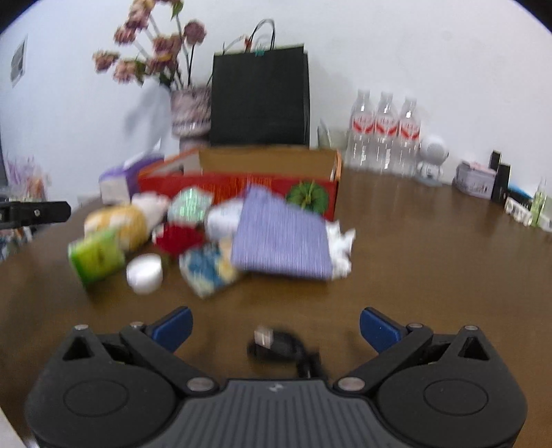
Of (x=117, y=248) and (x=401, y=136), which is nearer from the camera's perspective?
(x=117, y=248)

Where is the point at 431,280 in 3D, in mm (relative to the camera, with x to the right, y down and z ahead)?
(175, 36, 251)

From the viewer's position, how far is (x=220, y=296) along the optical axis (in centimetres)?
23.8

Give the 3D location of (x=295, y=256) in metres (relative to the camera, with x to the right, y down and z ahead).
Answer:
(0.017, 0.007, 0.244)

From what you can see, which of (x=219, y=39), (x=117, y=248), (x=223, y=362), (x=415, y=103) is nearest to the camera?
(x=223, y=362)

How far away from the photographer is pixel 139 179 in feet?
1.215

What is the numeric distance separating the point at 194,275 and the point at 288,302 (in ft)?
0.306

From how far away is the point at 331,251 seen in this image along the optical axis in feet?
0.862

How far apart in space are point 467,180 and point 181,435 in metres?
0.752

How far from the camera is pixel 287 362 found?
0.580 feet

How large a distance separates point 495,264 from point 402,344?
1.112 feet

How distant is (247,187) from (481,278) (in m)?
0.337

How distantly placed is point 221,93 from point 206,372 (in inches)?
25.29

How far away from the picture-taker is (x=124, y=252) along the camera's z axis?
287mm

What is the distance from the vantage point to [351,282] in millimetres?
254

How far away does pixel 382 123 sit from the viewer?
0.553 metres

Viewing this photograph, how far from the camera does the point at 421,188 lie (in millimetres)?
539

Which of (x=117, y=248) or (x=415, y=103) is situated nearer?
(x=117, y=248)

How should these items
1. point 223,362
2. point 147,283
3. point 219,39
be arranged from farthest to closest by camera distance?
point 219,39 → point 147,283 → point 223,362

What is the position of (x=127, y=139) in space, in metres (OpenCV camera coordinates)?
(-0.605, -0.440, 0.838)

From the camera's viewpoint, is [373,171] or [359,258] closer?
[359,258]

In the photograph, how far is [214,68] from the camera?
536 mm

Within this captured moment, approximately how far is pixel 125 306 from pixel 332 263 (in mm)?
216
